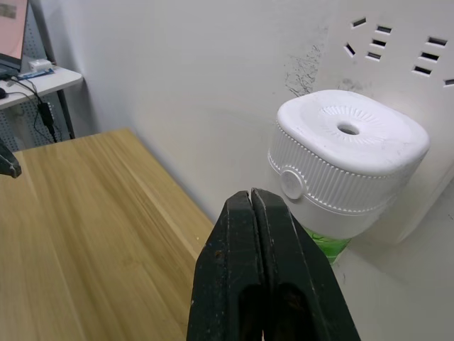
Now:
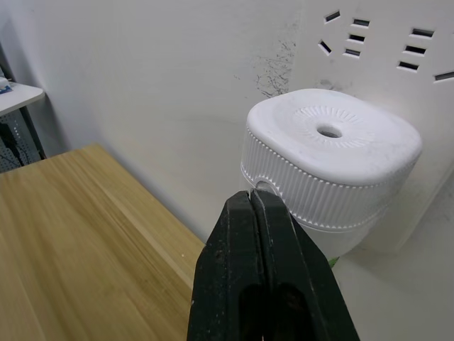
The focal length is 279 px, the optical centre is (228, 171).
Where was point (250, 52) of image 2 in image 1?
[282, 51]
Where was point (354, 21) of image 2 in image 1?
[378, 28]
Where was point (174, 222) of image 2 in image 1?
[193, 207]
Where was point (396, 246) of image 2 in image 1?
[399, 236]
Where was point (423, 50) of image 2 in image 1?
[437, 57]
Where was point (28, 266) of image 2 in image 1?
[58, 230]
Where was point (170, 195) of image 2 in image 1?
[191, 182]
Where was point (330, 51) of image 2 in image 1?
[354, 53]
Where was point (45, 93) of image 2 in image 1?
[83, 78]
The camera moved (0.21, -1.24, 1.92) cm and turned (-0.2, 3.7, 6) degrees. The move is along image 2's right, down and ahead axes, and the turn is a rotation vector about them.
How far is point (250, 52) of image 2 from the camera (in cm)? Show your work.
Match in image 1: (282, 51)
Lens distortion: small
Without the rotation = (282, 51) rotated by (0.2, -3.7, -6) degrees = (251, 47)
Parallax in y = 47 - 52 = -5 px, too small to triangulate
Depth ≈ 19.8 cm
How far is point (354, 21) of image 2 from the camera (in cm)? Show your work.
Match in image 1: (378, 28)
Lens distortion: small
Without the rotation = (378, 28) rotated by (0.2, -3.7, -6) degrees = (341, 18)
Parallax in x = 341 - 354 = -13 px
Pixels from centre = 341 - 228 = 113 px
Depth = (focal length * move right - pixels from centre * move ahead) / parallax = (279 * 0.21 - 113 * 1.92) / (-13) = (58.59 - 216.96) / (-13) = -158.37 / (-13) = 12.2 cm
